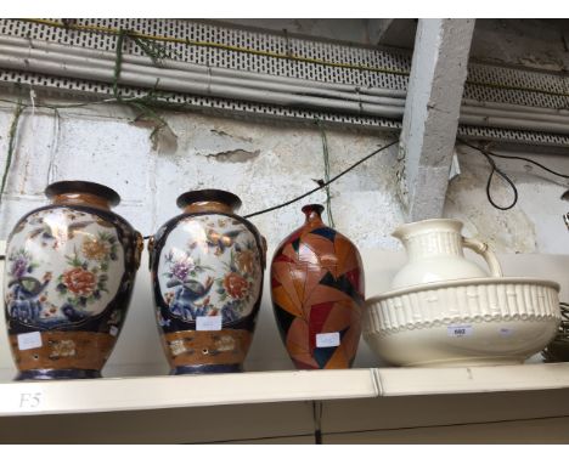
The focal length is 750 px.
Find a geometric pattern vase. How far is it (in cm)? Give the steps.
Pixel: (317, 294)
Edges: (311, 204), (324, 368)
Span in pixels = sqrt((324 - 311)**2 + (368 - 204)**2) = 165 px
Real span ~ 32.3 cm
Distance from the camera = focal length * real span / span in pixels = 750 * 32.3 / 165 = 146.8 cm
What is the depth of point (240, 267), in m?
1.432
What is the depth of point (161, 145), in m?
1.932
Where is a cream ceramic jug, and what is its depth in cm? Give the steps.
Pixel: (439, 254)
Edges: (393, 236), (496, 258)
Span in pixels = sqrt((496 - 393)**2 + (258 - 236)**2) = 105 px
Real span ~ 22.2 cm
Distance from the camera = focal length * real span / span in pixels = 750 * 22.2 / 105 = 158.6 cm
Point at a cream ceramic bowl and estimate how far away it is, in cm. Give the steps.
Pixel: (462, 321)
Edges: (362, 333), (559, 313)
Span in pixels = sqrt((559 - 362)**2 + (333 - 313)**2) = 198 px
Real span ~ 37.7 cm
Distance from the camera = focal length * real span / span in pixels = 750 * 37.7 / 198 = 142.8 cm
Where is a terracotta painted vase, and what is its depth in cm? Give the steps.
Pixel: (69, 283)
Edges: (50, 378), (86, 184)
Span in pixels = sqrt((86 - 50)**2 + (378 - 184)**2) = 197 px
Real span ~ 36.0 cm
Distance from the camera = focal length * real span / span in pixels = 750 * 36.0 / 197 = 137.1 cm
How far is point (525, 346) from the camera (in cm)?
144.8
